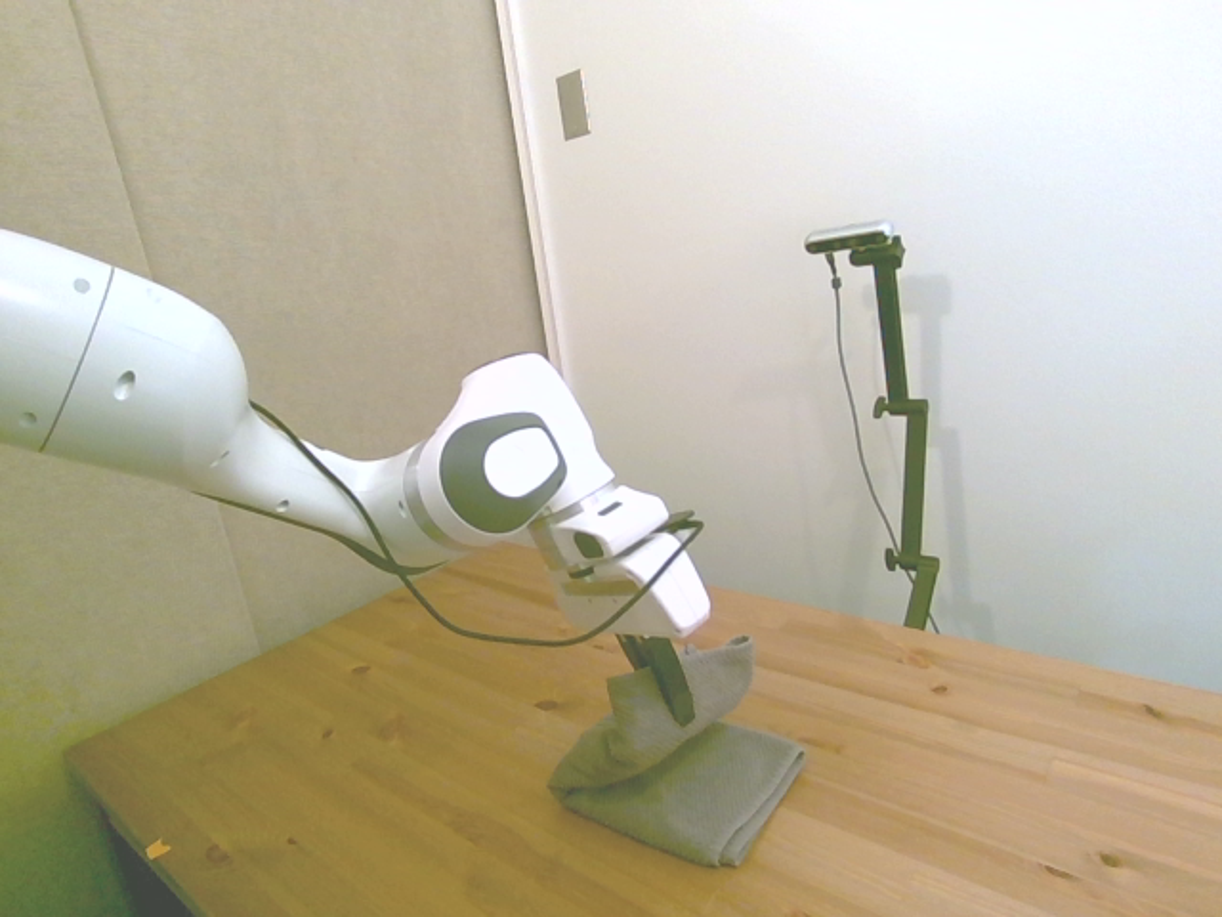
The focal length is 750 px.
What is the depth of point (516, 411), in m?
0.571
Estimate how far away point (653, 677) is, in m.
0.652
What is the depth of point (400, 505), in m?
0.559
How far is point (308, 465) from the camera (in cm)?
56.2
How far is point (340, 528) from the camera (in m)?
0.582
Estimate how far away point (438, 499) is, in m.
0.526
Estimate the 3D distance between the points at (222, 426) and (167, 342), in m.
0.058
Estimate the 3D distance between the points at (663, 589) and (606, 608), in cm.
10.3
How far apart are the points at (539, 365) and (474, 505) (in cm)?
14.3
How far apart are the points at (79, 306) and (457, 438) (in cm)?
22.9
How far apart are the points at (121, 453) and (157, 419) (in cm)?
3.0
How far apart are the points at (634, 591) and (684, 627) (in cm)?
5.3
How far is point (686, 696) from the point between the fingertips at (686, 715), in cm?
2.1
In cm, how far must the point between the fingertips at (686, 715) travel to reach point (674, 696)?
2.9
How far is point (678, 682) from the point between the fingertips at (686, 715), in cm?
3.6
